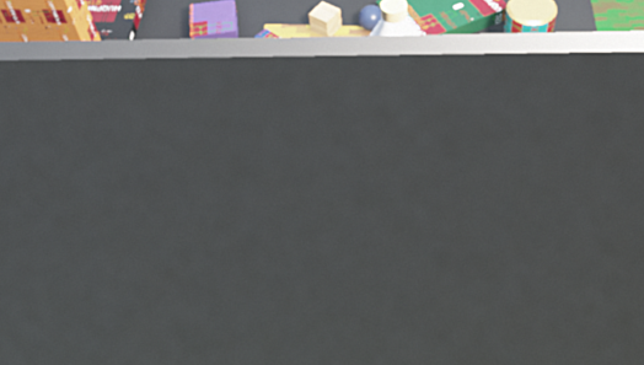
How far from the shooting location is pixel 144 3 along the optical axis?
150.2cm

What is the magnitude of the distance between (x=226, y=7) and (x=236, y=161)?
0.784 meters

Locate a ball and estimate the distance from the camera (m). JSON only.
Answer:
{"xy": [370, 17], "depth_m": 1.378}

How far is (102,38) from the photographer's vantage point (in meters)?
1.423

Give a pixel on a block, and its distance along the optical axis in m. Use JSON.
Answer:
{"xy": [325, 20], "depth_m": 1.382}

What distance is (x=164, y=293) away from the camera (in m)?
0.888

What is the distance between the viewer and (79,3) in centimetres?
117.0

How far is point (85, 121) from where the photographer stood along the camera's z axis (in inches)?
26.72

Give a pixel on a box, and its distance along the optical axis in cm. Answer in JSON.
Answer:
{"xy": [214, 20], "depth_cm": 141.7}

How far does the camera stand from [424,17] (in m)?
1.381

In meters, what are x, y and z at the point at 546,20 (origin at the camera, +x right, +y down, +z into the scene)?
(0.332, -0.240, 1.236)

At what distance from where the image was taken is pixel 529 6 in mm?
1255

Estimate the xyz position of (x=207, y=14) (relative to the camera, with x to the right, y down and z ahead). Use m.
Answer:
(-0.195, -0.285, 1.429)

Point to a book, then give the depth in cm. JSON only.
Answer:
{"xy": [452, 4], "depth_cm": 139.6}

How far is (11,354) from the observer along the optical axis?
3.369 feet

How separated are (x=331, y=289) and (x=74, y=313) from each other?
0.964 feet
